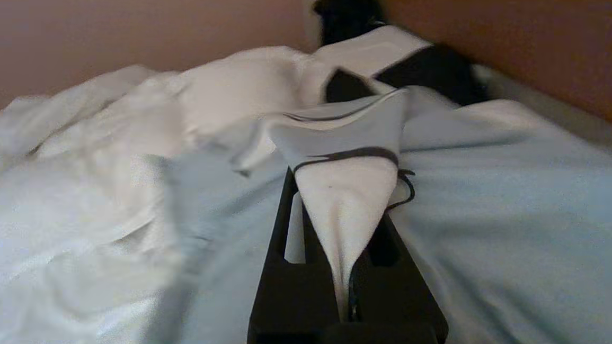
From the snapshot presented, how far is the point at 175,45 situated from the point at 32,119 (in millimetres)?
983

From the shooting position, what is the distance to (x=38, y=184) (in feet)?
2.987

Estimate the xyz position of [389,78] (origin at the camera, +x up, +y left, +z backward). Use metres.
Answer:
(0.295, -0.262, -1.085)

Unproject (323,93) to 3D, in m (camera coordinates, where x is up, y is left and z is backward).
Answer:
(0.255, -0.055, -1.128)

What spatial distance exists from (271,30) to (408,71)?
1211mm

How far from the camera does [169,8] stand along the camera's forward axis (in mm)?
1864

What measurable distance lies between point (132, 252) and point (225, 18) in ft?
5.101

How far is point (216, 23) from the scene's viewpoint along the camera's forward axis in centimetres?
196.1

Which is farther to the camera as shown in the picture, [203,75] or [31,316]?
[203,75]

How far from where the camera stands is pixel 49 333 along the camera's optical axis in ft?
2.236

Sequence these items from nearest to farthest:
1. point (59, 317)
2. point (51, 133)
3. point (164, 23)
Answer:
point (59, 317) → point (51, 133) → point (164, 23)

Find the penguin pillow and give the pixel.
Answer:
[347, 143]

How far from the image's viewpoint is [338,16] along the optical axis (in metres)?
1.650

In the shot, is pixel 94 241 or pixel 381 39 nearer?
pixel 94 241

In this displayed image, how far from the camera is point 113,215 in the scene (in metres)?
0.854

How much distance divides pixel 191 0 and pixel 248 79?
1138mm

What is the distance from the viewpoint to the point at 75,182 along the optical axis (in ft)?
2.926

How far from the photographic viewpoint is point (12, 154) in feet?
3.662
